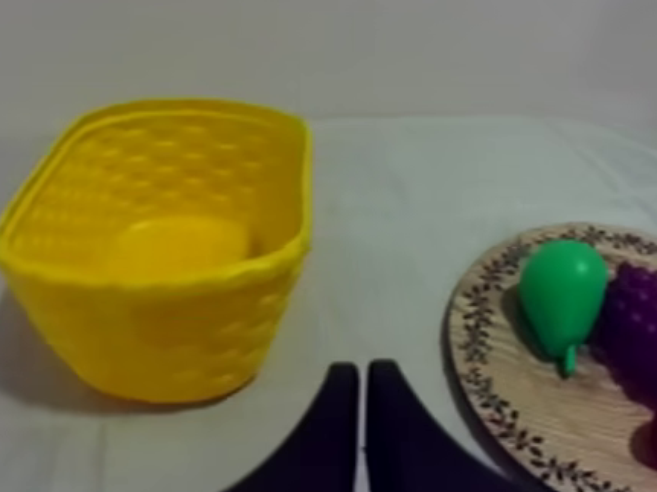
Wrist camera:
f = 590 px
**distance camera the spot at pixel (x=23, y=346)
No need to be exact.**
The camera is 0.39 metres from the spot at pixel (x=23, y=346).

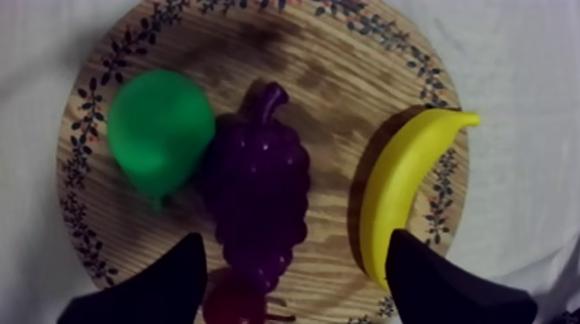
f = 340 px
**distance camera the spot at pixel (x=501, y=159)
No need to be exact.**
The camera is 0.27 metres from the spot at pixel (x=501, y=159).

